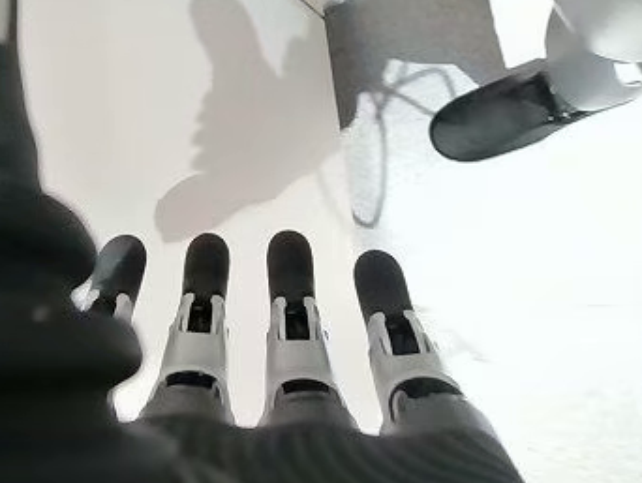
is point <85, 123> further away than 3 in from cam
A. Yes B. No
A. Yes
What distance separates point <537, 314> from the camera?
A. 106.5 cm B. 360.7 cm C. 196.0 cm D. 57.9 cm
D. 57.9 cm
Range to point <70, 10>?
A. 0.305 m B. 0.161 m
B. 0.161 m
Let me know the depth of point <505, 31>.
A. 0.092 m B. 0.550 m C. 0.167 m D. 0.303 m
B. 0.550 m
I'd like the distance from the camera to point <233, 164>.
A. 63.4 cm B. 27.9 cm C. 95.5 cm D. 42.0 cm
B. 27.9 cm
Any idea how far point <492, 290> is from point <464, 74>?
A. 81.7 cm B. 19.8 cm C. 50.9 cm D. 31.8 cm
B. 19.8 cm
